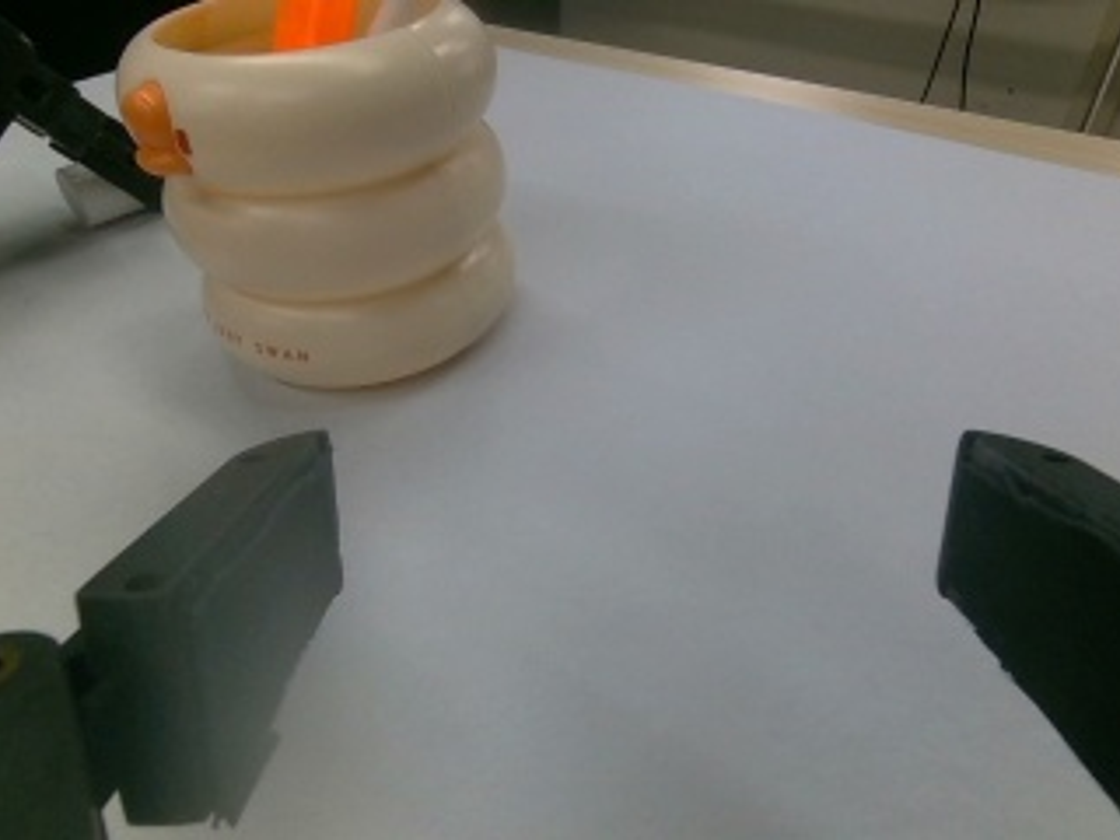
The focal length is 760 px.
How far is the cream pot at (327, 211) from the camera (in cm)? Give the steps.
Real span: about 9.4 cm
Opposite edges: (164, 204), (502, 175)
Span in pixels = sqrt((502 - 164)^2 + (204 - 175)^2) = 339 px
Distance from the camera = focal length * real span / span in pixels = 760 * 9.4 / 339 = 21.1 cm
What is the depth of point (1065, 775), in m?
0.141
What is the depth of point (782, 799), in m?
0.140
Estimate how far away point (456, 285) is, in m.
0.227
